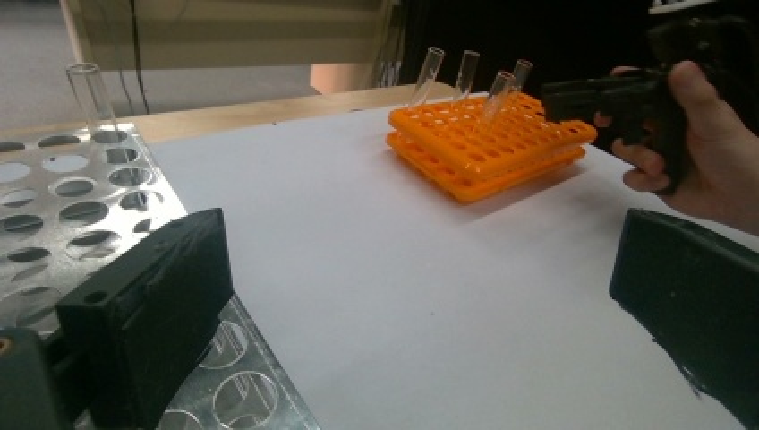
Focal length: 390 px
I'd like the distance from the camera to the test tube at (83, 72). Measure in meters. around 0.202 m
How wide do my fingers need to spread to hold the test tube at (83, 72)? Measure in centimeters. around 1.5 cm
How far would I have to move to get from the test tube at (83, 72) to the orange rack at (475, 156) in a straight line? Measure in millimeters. around 291 mm
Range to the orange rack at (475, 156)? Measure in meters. around 0.359 m
